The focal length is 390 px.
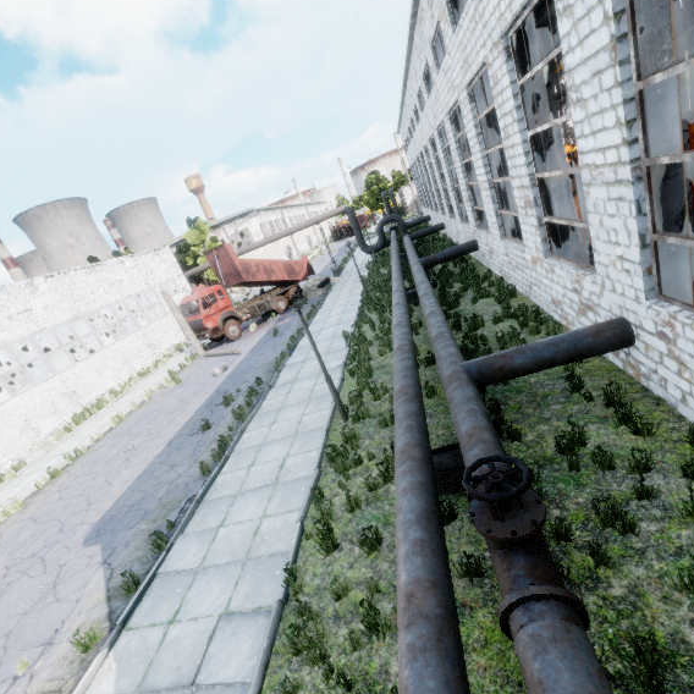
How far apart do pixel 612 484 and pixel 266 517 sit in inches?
236

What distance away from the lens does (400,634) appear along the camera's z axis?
3.53m

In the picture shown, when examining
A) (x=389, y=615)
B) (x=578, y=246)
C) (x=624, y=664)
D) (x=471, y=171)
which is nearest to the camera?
(x=624, y=664)

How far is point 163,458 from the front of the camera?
12.3m

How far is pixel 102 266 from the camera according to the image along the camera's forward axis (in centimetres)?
2727

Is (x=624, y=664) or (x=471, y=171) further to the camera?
(x=471, y=171)

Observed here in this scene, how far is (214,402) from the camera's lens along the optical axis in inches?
606

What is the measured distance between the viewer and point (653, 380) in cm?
692

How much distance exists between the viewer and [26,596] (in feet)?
26.8

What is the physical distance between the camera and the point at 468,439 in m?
5.68

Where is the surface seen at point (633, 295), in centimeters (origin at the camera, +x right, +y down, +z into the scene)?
(483, -86, 674)

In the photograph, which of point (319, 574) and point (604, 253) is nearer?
point (319, 574)

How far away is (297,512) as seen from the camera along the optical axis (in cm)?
751

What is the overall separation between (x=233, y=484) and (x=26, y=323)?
1904cm

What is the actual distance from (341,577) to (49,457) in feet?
57.6

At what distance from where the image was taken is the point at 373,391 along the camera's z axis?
10.8 m

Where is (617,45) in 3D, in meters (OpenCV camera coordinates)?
(3.53, -3.92, 5.35)

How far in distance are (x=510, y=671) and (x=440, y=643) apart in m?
1.39

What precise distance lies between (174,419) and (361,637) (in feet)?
42.4

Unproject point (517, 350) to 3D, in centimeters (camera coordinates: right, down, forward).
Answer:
(329, 8, 763)

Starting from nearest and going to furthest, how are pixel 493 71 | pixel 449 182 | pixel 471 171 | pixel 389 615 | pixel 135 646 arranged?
pixel 389 615, pixel 135 646, pixel 493 71, pixel 471 171, pixel 449 182

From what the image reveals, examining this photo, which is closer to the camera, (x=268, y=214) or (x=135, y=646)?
(x=135, y=646)

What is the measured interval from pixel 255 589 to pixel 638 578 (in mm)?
5239
